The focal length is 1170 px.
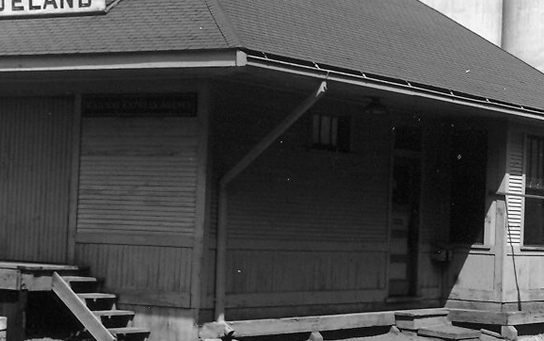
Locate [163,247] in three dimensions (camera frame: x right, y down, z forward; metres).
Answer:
(-1.37, 0.96, 14.73)

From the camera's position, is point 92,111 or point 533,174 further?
point 533,174

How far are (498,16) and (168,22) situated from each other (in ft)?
111

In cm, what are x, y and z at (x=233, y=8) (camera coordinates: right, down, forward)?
(-49, -208, 1516)

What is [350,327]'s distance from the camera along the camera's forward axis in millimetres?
17217

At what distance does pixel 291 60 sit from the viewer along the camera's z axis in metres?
13.8

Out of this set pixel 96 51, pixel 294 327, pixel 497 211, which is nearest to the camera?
pixel 96 51

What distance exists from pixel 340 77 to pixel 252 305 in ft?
11.1

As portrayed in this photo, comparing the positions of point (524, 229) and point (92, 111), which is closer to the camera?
point (92, 111)

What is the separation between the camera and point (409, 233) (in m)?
19.2

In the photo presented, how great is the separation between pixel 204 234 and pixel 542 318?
8005 mm

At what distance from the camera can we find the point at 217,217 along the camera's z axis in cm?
1484

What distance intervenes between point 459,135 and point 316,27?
4149 mm

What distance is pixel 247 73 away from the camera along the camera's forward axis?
13970 mm

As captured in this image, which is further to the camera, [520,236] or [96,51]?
[520,236]

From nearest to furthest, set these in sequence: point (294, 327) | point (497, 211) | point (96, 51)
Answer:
point (96, 51) < point (294, 327) < point (497, 211)

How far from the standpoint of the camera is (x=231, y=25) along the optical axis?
13.8 m

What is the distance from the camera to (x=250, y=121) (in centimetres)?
1541

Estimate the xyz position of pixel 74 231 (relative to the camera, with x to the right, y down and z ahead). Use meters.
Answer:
(-2.58, 0.79, 15.36)

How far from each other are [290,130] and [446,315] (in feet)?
16.5

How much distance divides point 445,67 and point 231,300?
18.7 ft

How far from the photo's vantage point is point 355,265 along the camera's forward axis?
58.3 ft

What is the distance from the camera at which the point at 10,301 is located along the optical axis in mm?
13535
